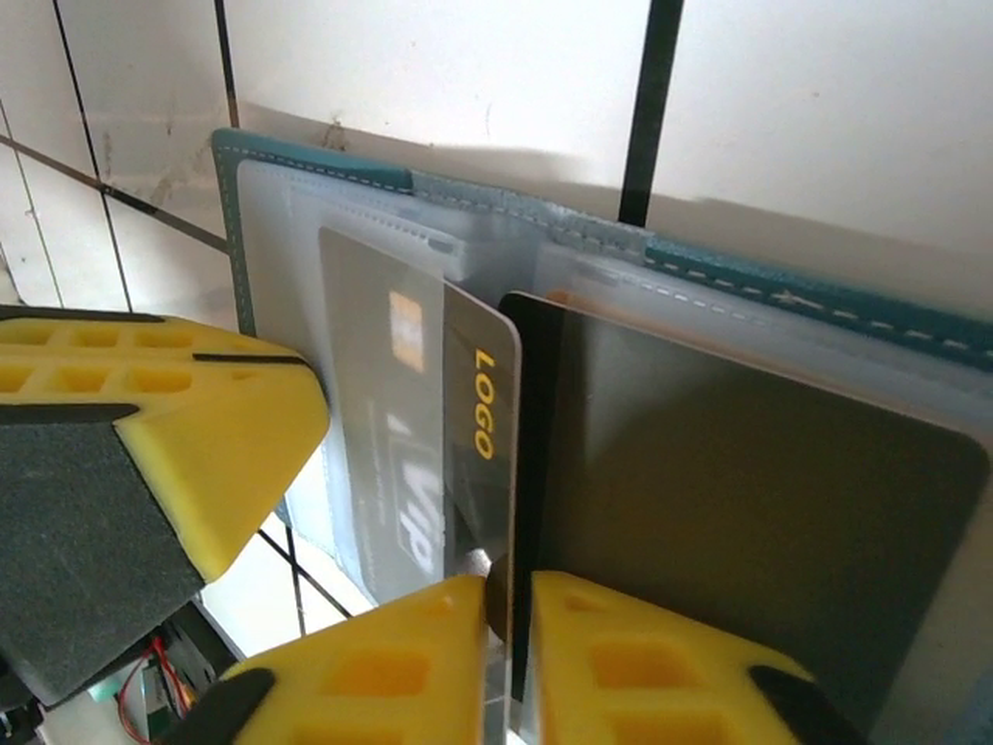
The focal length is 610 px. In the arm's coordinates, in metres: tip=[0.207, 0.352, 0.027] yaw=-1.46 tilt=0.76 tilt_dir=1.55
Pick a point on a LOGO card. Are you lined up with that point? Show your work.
LOGO card: pixel (483, 421)
Going straight down, the gripper lands at: (509, 605)
Offset right in the image ~ -0.003 m
Offset up in the image ~ 0.030 m
Image right, in the arm's axes = (cos(yaw), sin(yaw)) = (cos(-1.46), sin(-1.46)) = (0.111, -0.994)
Image up, in the arm's axes = (-sin(yaw), cos(yaw)) = (0.994, 0.111)
Move = offset right * image right + offset up * image up = -0.003 * (0.111, -0.994) + 0.030 * (0.994, 0.111) = (0.029, 0.006) m
New position = tip + move = (0.207, 0.352) + (0.029, 0.006) = (0.236, 0.358) m
Length of the move = sqrt(0.029**2 + 0.006**2) = 0.030 m
Lined up (within 0.02 m)? 0.030 >= 0.02, so no
